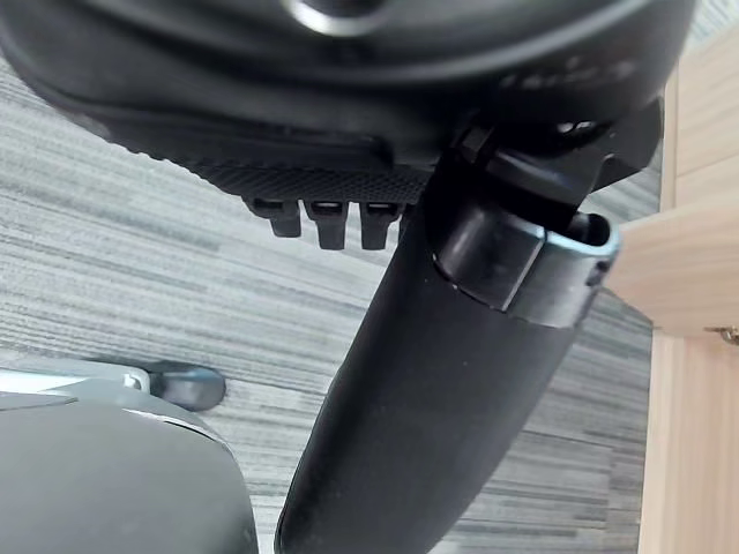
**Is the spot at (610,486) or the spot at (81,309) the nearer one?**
spot at (81,309)

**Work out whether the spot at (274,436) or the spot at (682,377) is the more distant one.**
spot at (682,377)

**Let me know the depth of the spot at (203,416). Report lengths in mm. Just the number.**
534

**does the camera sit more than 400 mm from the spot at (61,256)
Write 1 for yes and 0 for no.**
1

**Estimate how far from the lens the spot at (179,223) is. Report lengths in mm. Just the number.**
543

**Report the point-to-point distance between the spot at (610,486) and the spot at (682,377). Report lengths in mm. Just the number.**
334

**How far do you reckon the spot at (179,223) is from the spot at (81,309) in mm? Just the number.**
180

